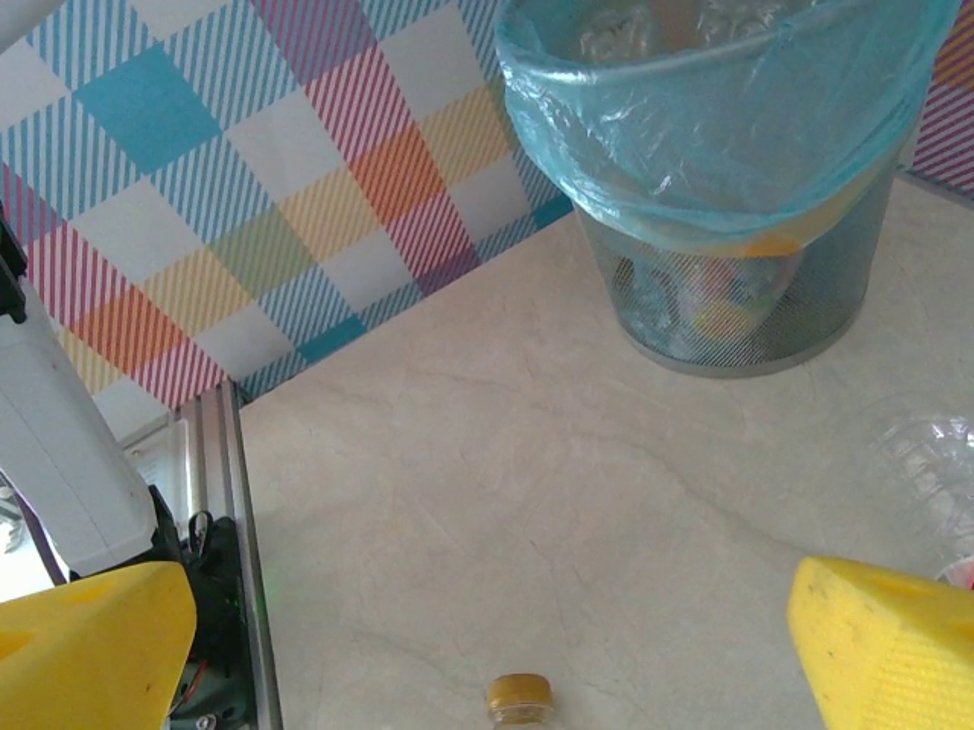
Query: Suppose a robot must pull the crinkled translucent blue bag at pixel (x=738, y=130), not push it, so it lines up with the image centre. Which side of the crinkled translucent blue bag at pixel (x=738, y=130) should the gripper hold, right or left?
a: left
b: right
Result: a
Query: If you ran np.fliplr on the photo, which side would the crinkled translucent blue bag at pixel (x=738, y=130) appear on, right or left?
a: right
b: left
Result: b
